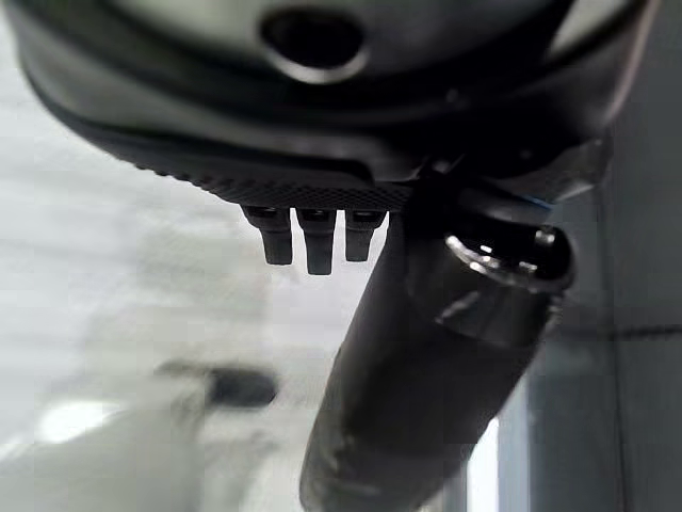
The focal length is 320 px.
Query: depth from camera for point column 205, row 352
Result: 52.7 centimeters
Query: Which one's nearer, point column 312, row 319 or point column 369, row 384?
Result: point column 369, row 384
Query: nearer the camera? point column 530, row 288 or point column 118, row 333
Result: point column 530, row 288
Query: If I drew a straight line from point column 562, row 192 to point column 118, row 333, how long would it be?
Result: 60.8 centimeters
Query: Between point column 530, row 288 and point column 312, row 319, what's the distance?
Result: 54.5 centimeters
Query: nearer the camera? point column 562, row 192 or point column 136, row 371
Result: point column 562, row 192
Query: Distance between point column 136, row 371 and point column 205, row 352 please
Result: 9.7 centimeters
